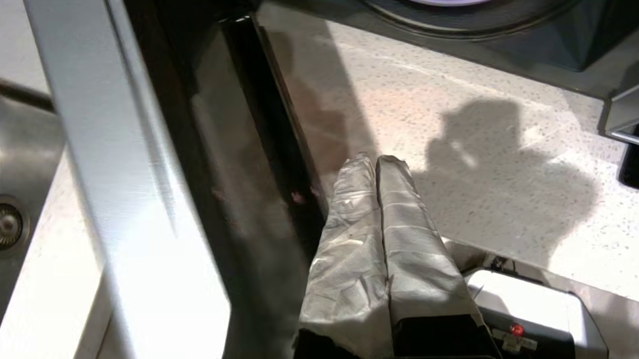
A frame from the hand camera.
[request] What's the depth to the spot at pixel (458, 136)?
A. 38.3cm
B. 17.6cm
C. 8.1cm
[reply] A
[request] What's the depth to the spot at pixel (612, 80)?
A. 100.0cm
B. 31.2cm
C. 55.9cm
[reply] B
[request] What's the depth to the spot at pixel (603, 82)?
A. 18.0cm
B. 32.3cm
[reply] B
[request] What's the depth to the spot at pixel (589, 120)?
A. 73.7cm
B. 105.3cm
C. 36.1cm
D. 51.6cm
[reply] C
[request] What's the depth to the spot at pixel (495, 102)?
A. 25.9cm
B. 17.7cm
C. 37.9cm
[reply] C
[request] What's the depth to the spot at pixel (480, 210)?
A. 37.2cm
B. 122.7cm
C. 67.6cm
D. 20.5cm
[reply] A
